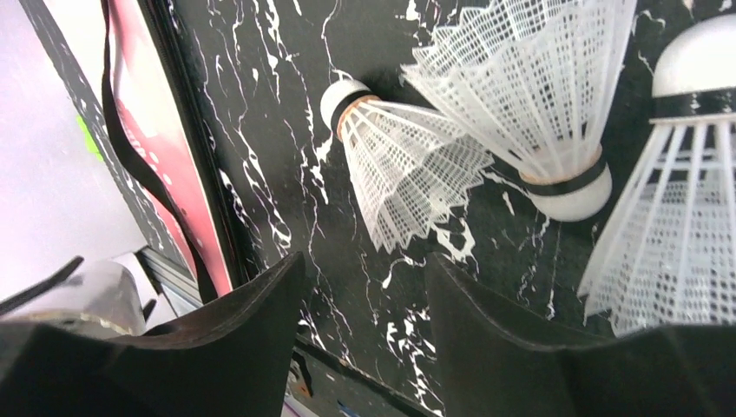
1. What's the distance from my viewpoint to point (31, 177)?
The camera is 516 mm from point (31, 177).
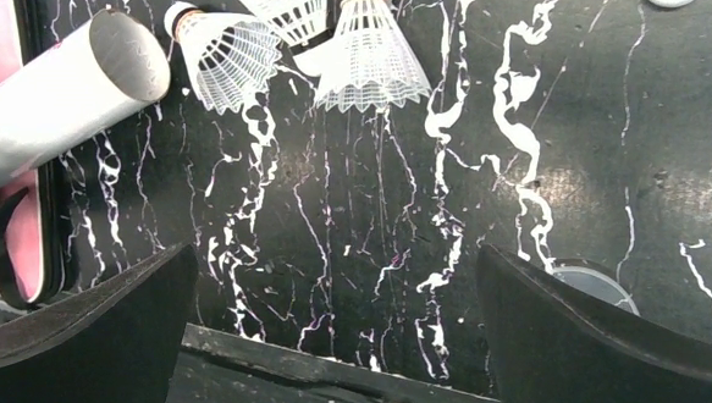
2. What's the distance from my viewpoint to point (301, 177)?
The camera is 358 mm from point (301, 177).
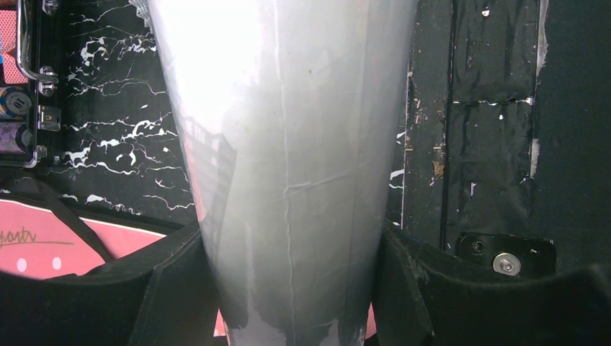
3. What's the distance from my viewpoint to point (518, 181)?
The camera is 256 mm from point (518, 181).
